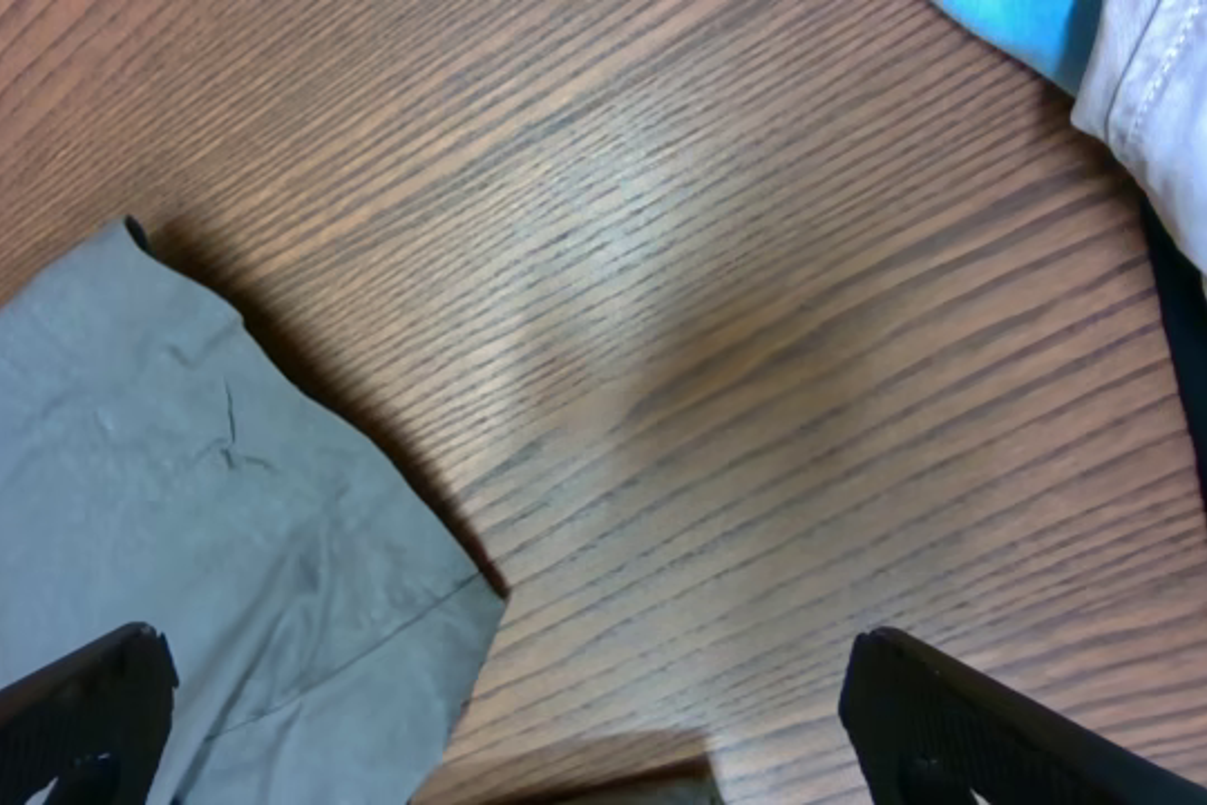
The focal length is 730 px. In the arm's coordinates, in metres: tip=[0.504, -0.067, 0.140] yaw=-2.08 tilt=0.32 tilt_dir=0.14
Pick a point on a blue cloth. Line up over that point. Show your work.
Blue cloth: pixel (1038, 45)
Where the gripper would land: (598, 432)
Offset right in the image ~ 0.109 m
Offset up in the image ~ 0.108 m
Image right, in the arm's axes = (cos(yaw), sin(yaw)) = (cos(-2.08), sin(-2.08)) = (-0.487, -0.873)
Image up, in the arm's axes = (-sin(yaw), cos(yaw)) = (0.873, -0.487)
Move = offset right * image right + offset up * image up = 0.109 * (-0.487, -0.873) + 0.108 * (0.873, -0.487) = (0.041, -0.148) m
New position = tip + move = (0.504, -0.067) + (0.041, -0.148) = (0.545, -0.215) m
Distance to move = sqrt(0.041**2 + (-0.148)**2) = 0.154 m
Already lined up (within 0.02 m)? 0.154 >= 0.02, so no
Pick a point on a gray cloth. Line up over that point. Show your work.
Gray cloth: pixel (103, 481)
Where the gripper would land: (598, 432)
Offset right in the image ~ -0.185 m
Offset up in the image ~ -0.028 m
Image right, in the arm's axes = (cos(yaw), sin(yaw)) = (cos(-2.08), sin(-2.08)) = (-0.487, -0.873)
Image up, in the arm's axes = (-sin(yaw), cos(yaw)) = (0.873, -0.487)
Move = offset right * image right + offset up * image up = -0.185 * (-0.487, -0.873) + (-0.028) * (0.873, -0.487) = (0.066, 0.175) m
New position = tip + move = (0.504, -0.067) + (0.066, 0.175) = (0.570, 0.108) m
Distance to move = sqrt(0.066**2 + 0.175**2) = 0.187 m
Already lined up (within 0.02 m)? 0.187 >= 0.02, so no
